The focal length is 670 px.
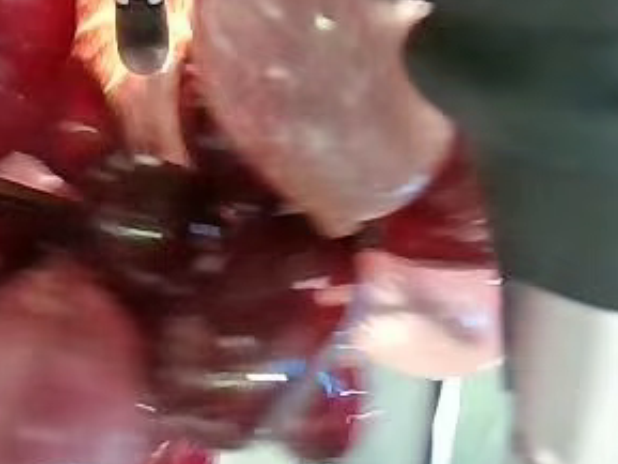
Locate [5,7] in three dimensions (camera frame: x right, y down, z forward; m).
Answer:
(-0.034, -0.026, 0.072)

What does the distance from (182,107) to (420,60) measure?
4.0cm

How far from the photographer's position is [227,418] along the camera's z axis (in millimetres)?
85

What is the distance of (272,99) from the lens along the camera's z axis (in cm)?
8.5

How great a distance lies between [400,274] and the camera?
9.0 centimetres

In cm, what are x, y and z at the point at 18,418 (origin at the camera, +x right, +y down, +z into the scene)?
(-3.4, 2.2, 7.3)

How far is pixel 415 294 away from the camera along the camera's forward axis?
0.09m

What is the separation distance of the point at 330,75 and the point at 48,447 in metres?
0.06

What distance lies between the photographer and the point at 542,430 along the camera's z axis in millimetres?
76

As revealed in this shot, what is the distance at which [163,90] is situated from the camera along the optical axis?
9.3 cm

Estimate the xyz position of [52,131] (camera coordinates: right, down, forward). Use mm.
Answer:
(-33, -13, 82)

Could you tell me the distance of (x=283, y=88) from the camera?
85 mm

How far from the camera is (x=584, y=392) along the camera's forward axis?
0.233 feet

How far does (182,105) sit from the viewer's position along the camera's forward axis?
0.09 m

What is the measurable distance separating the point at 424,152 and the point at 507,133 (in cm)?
2.7
